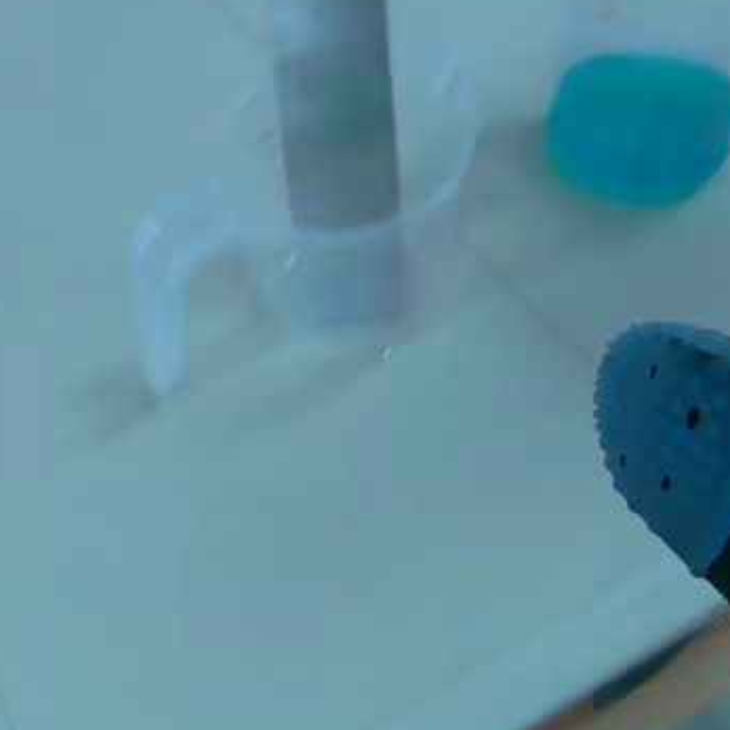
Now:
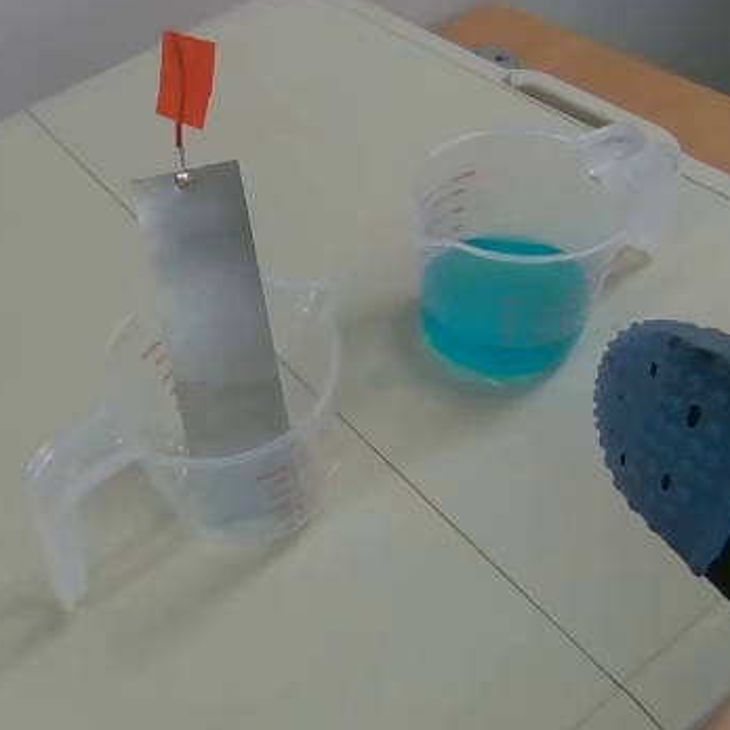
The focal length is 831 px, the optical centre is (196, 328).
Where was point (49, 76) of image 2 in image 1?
out of view
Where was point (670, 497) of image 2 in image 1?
on the gripper
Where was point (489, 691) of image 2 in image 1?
[587, 498]
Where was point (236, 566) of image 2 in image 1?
[333, 364]
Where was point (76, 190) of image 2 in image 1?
out of view
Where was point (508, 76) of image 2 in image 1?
out of view
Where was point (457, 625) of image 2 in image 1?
[560, 435]
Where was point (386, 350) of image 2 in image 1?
[506, 166]
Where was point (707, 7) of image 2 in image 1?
out of view
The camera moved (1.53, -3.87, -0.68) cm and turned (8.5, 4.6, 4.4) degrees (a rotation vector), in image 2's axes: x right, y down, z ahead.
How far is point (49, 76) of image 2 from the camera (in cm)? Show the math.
In image 1: out of view, so can't triangulate
Estimated depth ≈ 77.4 cm
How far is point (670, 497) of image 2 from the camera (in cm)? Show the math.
In image 1: it moves with the camera, so can't triangulate
Estimated depth ≈ 9.3 cm
